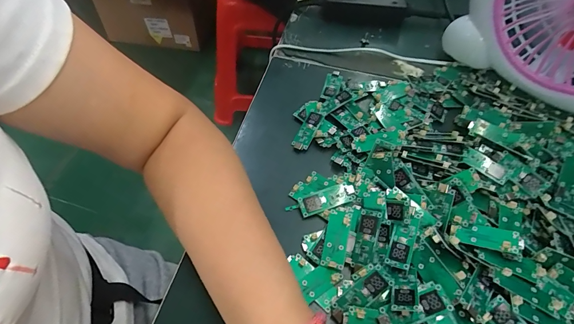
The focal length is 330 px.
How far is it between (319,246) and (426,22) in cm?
38.1

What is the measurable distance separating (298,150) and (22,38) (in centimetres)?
23.3

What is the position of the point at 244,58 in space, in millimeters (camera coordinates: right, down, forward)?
(-220, -534, 1706)

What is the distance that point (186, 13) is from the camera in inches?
55.92

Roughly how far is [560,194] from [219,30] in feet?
3.378

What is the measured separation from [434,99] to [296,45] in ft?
0.619

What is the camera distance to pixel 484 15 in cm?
42.0

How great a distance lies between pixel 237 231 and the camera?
220 mm

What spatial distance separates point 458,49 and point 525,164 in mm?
206

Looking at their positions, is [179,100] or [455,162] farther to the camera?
[455,162]

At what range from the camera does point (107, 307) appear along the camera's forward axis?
1.082 feet

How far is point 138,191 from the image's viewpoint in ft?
3.216

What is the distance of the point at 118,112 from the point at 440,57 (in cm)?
38.4

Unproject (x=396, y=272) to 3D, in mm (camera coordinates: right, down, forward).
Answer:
(87, 88, 260)

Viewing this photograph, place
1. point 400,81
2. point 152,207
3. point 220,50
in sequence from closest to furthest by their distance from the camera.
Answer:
point 400,81 < point 152,207 < point 220,50

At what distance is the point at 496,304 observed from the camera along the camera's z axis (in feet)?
0.780

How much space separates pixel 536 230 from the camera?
0.272 meters

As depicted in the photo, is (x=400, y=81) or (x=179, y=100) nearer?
(x=179, y=100)

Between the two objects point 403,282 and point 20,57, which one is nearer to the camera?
point 20,57

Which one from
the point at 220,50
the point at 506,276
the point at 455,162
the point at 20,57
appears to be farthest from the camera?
the point at 220,50

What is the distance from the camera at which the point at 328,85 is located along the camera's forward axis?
39.3cm

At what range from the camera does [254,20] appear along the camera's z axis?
97.7 cm

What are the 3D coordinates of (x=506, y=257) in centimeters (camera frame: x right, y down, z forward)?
(17.2, 7.5, 25.6)
